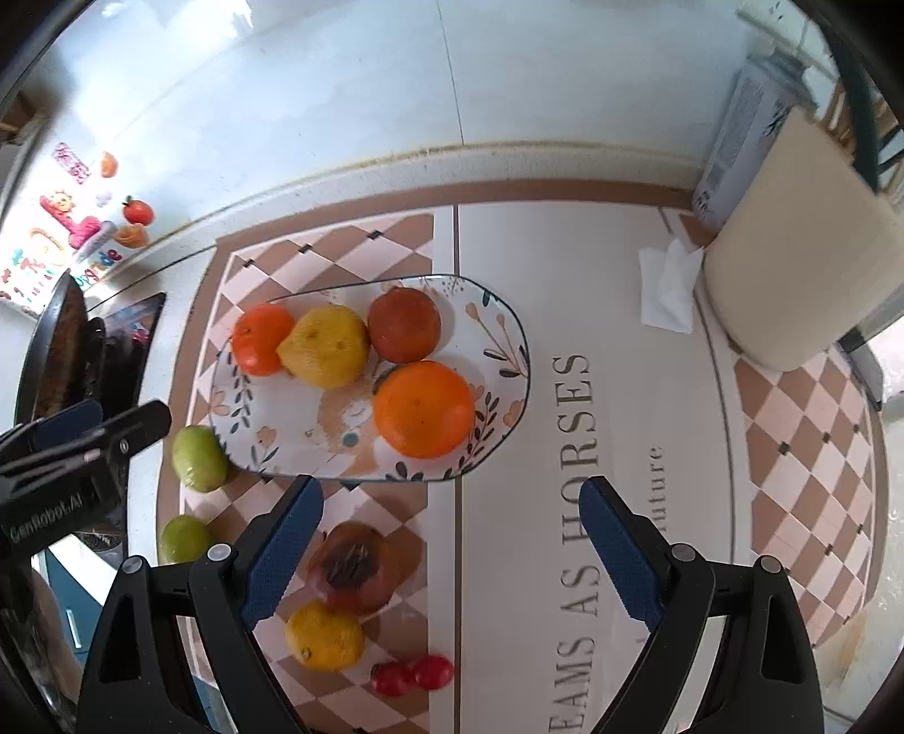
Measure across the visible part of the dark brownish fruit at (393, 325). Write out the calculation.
Actual size ~ 5.1 cm
Edges: (368, 325), (440, 325)
Size in the image = 440 - 368 = 72 px
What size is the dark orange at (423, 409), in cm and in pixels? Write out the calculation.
Actual size ~ 6.1 cm
Edges: (389, 444), (458, 375)
Size in the image = sqrt((458 - 389)**2 + (444 - 375)**2) = 98 px
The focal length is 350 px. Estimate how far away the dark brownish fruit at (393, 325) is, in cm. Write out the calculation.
Depth = focal length * actual size / size in the image = 350 * 5.1 / 72 = 24.8 cm
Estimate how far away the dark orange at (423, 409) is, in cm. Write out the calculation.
Depth = focal length * actual size / size in the image = 350 * 6.1 / 98 = 21.8 cm
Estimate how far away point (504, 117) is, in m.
0.267
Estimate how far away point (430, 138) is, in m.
0.293
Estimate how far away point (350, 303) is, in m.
0.285
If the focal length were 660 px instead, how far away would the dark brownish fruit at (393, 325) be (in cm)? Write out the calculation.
Depth = focal length * actual size / size in the image = 660 * 5.1 / 72 = 46.7 cm
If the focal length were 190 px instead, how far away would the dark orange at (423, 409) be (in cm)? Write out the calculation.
Depth = focal length * actual size / size in the image = 190 * 6.1 / 98 = 11.8 cm
